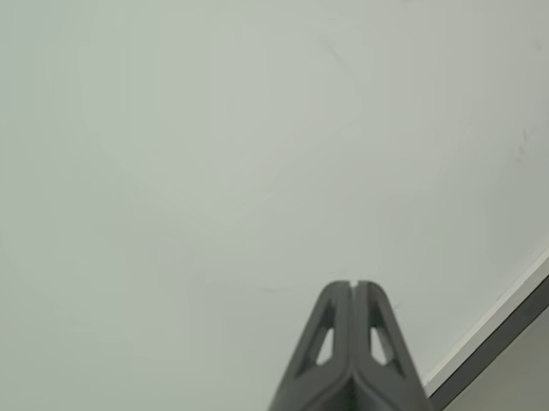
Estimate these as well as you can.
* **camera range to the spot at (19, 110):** 0.67 m
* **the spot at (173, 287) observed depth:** 0.75 m
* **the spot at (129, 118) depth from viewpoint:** 0.66 m
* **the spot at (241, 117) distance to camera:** 0.65 m
